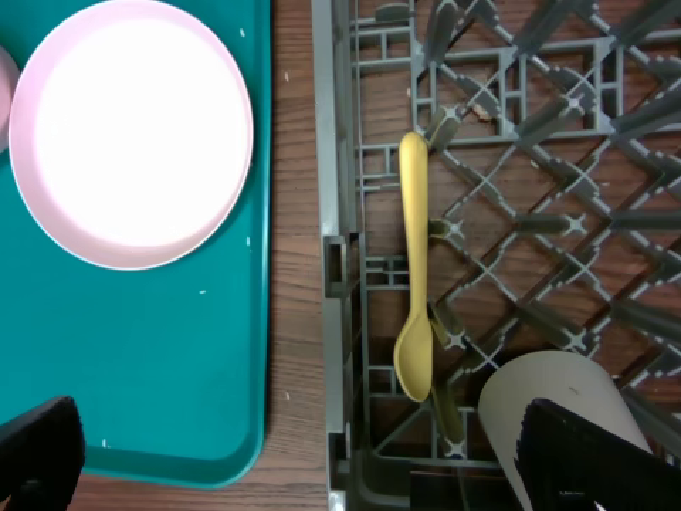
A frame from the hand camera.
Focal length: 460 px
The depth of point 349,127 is twenty-five centimetres.
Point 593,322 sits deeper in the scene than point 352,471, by five centimetres.
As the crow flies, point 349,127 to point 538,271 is fifteen centimetres.
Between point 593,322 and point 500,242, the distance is seven centimetres.
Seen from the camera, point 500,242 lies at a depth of thirty centimetres.
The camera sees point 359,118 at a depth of thirty centimetres.
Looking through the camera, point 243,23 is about thirty-one centimetres away.
